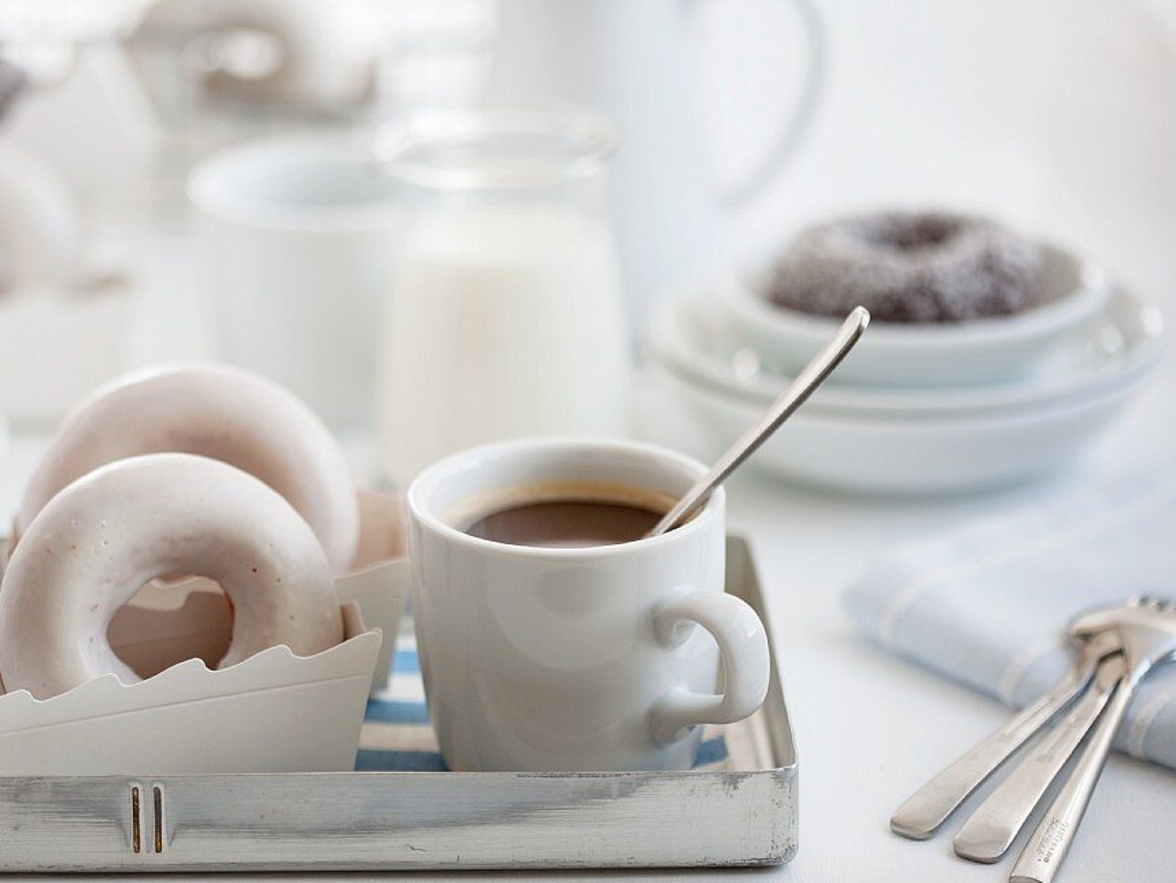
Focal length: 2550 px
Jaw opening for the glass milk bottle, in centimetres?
7.8
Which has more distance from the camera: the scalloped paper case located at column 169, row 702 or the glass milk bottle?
glass milk bottle
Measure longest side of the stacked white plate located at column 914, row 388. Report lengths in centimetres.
16.8
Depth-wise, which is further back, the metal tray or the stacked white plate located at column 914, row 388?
stacked white plate
